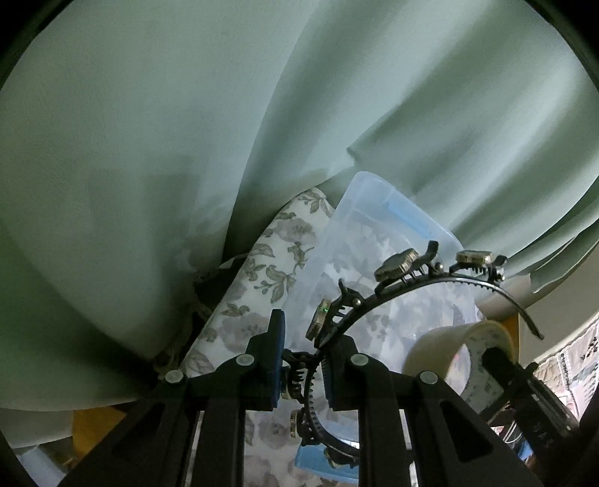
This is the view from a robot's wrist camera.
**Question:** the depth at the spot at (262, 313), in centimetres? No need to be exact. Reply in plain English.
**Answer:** The z-distance from the camera to the spot at (262, 313) is 30 centimetres.

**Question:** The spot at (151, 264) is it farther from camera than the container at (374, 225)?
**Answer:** No

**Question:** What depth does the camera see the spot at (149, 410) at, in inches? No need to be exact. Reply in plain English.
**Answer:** The range from the camera to the spot at (149, 410) is 2 inches.

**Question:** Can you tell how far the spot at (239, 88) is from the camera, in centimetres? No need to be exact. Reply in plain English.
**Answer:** The spot at (239, 88) lies at roughly 18 centimetres from the camera.

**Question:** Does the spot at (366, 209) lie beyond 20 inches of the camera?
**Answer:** No

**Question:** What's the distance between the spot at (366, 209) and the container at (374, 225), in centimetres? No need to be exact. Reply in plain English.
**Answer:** In the real scene, the spot at (366, 209) and the container at (374, 225) are separated by 3 centimetres, point to point.

